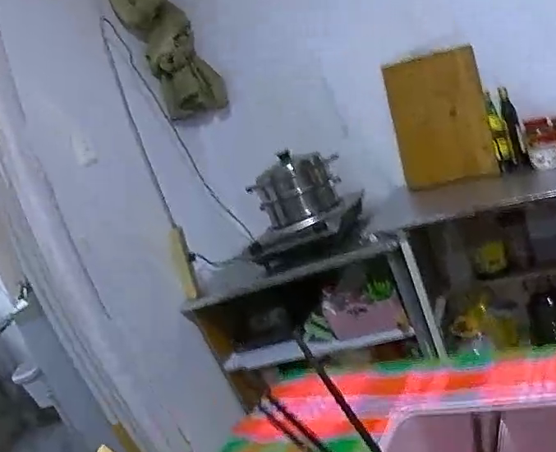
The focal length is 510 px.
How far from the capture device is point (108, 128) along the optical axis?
1.553 meters

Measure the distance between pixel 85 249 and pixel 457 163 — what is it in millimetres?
1167

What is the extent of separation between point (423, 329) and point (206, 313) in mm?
727

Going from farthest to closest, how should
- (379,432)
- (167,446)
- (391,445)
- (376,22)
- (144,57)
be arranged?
1. (144,57)
2. (376,22)
3. (167,446)
4. (379,432)
5. (391,445)

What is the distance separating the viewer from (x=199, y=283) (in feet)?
5.618

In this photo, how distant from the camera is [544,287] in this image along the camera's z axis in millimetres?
1540

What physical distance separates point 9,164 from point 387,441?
134.9 centimetres

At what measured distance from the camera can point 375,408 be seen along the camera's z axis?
591mm

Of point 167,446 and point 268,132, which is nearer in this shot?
point 167,446

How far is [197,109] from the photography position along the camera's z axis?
1921 millimetres

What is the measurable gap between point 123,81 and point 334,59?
71.6 cm

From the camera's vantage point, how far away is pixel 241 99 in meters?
1.899

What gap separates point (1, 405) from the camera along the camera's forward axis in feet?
11.152

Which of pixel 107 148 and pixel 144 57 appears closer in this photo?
pixel 107 148

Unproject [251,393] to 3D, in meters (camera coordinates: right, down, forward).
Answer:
(-0.107, 0.586, 1.750)

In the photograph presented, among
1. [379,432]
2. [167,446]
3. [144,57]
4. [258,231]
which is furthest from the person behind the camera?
[258,231]

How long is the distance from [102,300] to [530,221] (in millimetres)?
1321

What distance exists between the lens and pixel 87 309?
1391 millimetres

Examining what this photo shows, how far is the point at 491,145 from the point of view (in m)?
1.499

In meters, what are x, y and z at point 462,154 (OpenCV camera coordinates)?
(0.577, -0.250, 1.558)

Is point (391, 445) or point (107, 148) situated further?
point (107, 148)

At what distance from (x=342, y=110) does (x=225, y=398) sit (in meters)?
1.080

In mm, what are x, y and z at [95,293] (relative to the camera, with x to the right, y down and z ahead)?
(-534, 161, 1398)
